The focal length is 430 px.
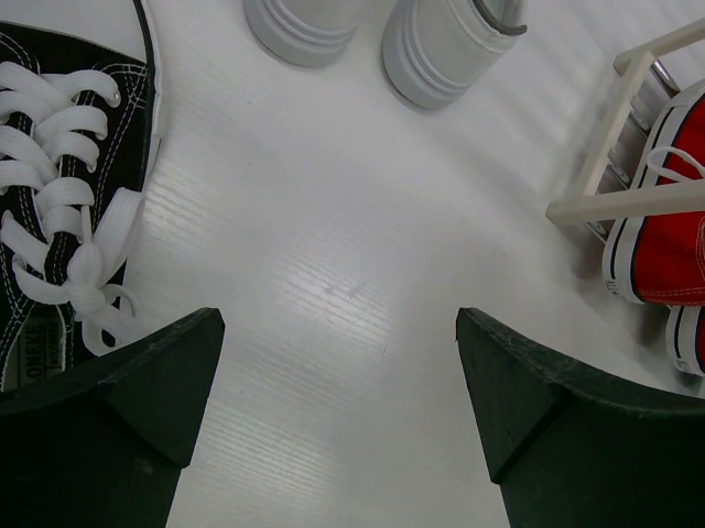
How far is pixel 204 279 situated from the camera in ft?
0.833

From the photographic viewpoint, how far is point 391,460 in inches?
12.29

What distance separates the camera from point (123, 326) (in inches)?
6.64

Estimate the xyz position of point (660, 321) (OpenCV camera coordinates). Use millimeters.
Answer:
(320, 54, 447)

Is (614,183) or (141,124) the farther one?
(614,183)

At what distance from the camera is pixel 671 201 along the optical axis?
28.1 cm

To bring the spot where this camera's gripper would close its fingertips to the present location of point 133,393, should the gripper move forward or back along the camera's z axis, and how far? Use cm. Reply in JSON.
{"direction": "back", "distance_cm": 5.8}

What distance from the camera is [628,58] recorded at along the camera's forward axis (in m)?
0.392

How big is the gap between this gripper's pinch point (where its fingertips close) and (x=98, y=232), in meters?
0.101

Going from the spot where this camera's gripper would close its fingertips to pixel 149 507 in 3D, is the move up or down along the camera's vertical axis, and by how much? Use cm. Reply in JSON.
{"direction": "down", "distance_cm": 3.9}

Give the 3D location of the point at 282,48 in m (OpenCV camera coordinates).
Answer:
(-0.044, -0.133, 0.258)

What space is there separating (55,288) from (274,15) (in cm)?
18.5

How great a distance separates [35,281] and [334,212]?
0.571ft

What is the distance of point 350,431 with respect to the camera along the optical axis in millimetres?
298

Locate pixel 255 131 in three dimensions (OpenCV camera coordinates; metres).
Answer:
(-0.062, -0.085, 0.264)

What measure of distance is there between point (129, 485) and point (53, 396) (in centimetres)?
2.8

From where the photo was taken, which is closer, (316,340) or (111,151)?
(111,151)

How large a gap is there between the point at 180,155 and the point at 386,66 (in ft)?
0.493

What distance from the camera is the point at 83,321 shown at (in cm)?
15.9

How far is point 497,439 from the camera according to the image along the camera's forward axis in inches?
4.38

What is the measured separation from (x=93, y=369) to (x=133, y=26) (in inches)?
7.18

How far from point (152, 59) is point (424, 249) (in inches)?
8.11

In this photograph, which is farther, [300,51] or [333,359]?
[333,359]

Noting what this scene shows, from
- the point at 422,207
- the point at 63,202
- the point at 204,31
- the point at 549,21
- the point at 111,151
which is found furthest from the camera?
the point at 549,21

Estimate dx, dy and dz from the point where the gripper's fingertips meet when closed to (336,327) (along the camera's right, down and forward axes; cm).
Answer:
(-0.7, 2.2, 14.1)

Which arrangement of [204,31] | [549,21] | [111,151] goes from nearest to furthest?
[111,151] → [204,31] → [549,21]

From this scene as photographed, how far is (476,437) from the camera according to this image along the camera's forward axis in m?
0.345
